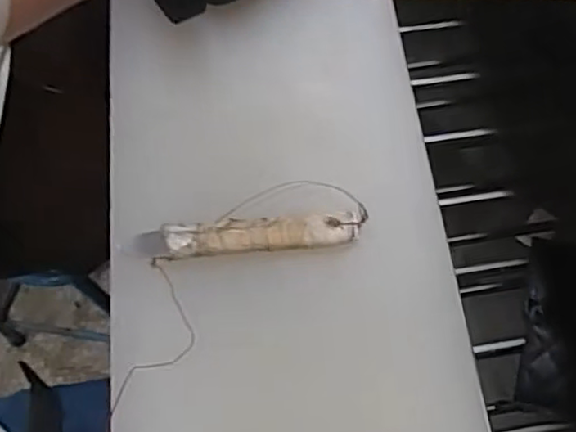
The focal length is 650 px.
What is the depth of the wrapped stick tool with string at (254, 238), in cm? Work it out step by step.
Edges: (121, 247), (360, 228)
Real size ≈ 17.4 cm
Size in the image = √((360 - 121)² + (247 - 228)²) = 240 px
Depth = focal length · real size / size in the image = 650 · 17.4 / 240 = 47.1 cm
